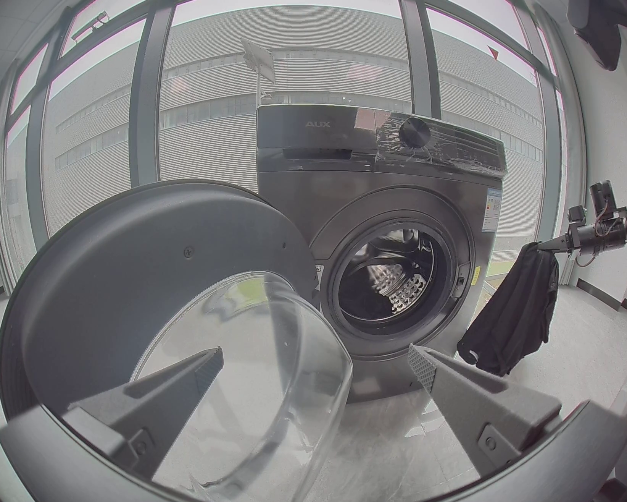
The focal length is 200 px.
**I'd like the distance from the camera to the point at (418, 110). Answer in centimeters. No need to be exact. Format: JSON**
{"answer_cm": 85}

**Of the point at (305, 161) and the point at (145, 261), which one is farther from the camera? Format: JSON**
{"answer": "point at (305, 161)"}

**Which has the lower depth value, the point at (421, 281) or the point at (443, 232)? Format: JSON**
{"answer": "point at (443, 232)"}

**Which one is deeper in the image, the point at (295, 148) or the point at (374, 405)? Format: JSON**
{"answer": "point at (374, 405)"}

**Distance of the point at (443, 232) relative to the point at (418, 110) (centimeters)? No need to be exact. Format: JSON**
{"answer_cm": 88}

